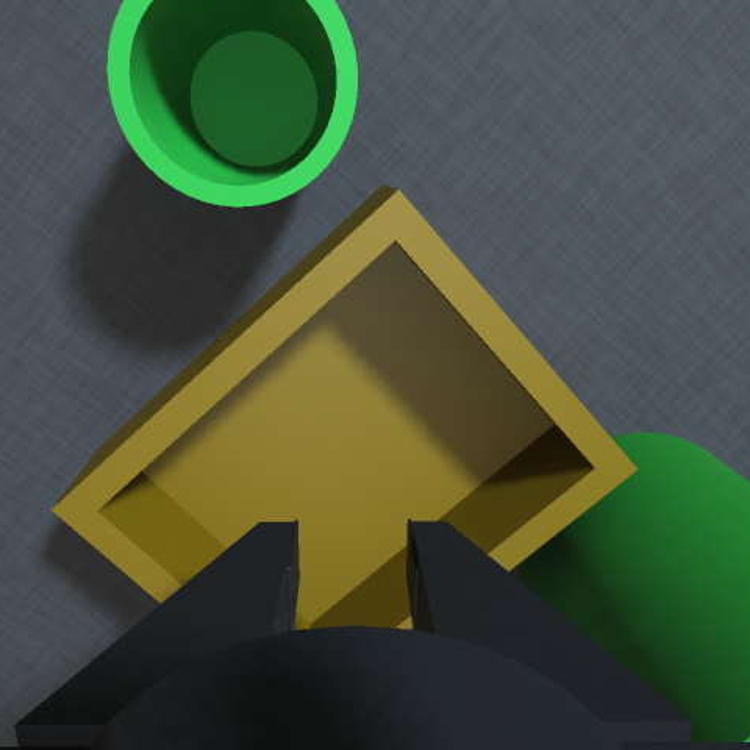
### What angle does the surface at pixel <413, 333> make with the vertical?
90°

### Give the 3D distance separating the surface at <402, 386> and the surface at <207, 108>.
8.8 centimeters

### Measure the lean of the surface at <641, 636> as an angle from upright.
0°

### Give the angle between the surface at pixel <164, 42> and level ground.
87°

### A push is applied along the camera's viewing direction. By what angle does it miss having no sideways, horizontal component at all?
17°

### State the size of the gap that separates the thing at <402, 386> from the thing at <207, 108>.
1.4 centimeters

